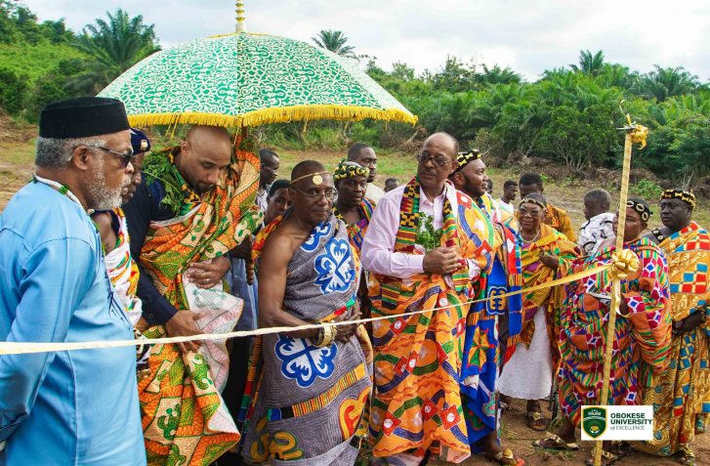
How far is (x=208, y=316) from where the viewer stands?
3125 mm

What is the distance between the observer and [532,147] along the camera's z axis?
2044 centimetres

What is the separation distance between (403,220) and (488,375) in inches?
50.4

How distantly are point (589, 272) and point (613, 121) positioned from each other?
17642 mm

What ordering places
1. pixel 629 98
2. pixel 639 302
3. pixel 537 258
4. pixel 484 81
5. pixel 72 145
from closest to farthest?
pixel 72 145, pixel 639 302, pixel 537 258, pixel 629 98, pixel 484 81

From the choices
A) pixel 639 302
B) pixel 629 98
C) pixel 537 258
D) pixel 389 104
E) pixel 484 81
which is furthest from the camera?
pixel 484 81

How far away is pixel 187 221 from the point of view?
3.00 metres

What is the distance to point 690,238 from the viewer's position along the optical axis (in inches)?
171

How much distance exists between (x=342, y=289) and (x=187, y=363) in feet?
3.13

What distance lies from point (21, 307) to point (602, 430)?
9.14 ft

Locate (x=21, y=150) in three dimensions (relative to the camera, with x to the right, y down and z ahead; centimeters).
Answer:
(-1091, -269, 1823)

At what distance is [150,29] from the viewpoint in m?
27.8

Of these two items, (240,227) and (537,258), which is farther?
(537,258)

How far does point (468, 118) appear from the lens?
23.2 m

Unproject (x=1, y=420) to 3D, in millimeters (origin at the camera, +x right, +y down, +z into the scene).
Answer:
(-1051, 558, 1655)

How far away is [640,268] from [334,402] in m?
2.43

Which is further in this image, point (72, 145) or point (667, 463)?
point (667, 463)

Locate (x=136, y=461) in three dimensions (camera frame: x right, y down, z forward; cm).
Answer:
(-82, 85, 208)

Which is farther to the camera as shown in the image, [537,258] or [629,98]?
[629,98]

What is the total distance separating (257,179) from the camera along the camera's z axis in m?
3.29

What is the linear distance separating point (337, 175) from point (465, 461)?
2346mm

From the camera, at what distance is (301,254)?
3209mm

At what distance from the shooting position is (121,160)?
1.97 m
